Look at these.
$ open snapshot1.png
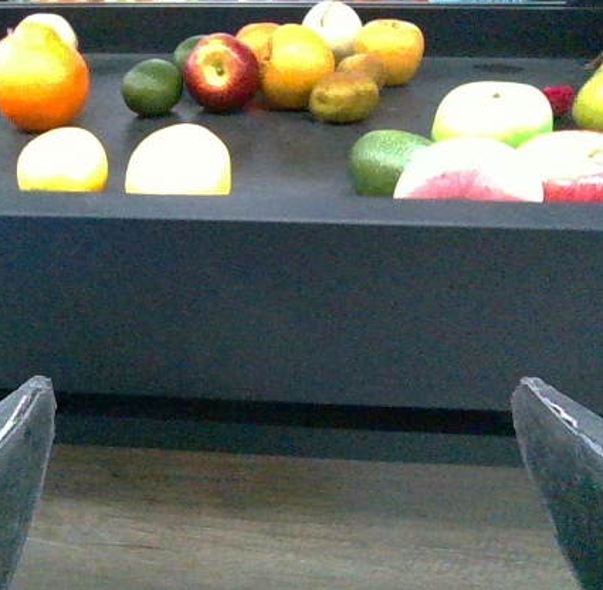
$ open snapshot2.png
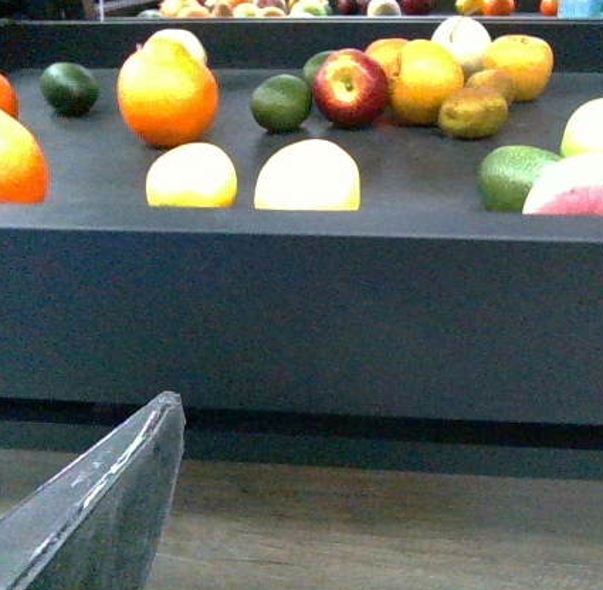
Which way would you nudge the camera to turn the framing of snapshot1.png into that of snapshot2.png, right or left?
left
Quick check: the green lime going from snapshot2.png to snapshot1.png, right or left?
left
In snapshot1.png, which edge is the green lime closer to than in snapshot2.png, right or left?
left
